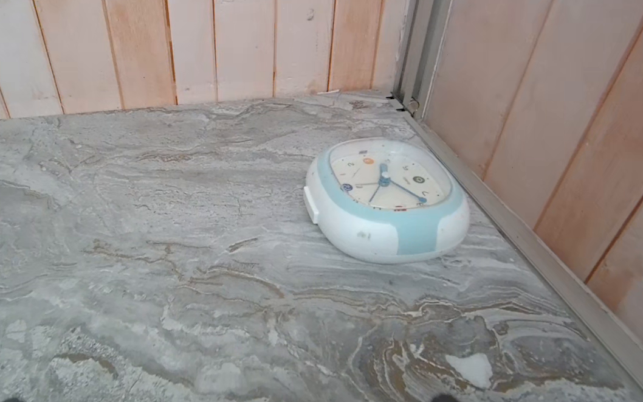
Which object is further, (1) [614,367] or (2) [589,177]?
(2) [589,177]

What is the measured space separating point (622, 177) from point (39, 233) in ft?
1.34

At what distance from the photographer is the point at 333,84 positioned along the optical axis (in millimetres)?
511

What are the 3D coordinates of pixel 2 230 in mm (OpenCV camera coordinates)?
(-240, 21, 264)

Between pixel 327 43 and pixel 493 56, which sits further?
pixel 327 43

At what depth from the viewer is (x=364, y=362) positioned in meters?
0.23

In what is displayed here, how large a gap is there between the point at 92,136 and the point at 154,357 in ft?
0.83

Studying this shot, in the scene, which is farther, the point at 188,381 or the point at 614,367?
the point at 614,367

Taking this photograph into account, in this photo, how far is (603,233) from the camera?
0.35 meters

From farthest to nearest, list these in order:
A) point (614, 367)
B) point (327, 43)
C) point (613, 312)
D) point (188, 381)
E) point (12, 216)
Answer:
1. point (327, 43)
2. point (613, 312)
3. point (12, 216)
4. point (614, 367)
5. point (188, 381)

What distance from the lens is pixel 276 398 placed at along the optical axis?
20.7 centimetres

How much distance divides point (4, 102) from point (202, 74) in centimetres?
23.3

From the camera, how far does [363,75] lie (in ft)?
1.69

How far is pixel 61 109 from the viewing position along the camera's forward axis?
42.6 centimetres

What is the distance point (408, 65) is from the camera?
0.50 meters

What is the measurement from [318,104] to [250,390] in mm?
305

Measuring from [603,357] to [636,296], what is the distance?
10.0cm

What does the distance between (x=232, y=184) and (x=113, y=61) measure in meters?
0.23

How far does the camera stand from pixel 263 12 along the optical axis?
441 millimetres

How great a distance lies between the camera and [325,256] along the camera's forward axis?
0.28m

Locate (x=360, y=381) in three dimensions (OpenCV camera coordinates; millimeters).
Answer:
(17, 85, 221)

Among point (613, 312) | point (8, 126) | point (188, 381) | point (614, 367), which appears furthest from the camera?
point (8, 126)

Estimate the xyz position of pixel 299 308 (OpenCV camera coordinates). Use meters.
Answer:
(-0.016, 0.059, 0.249)
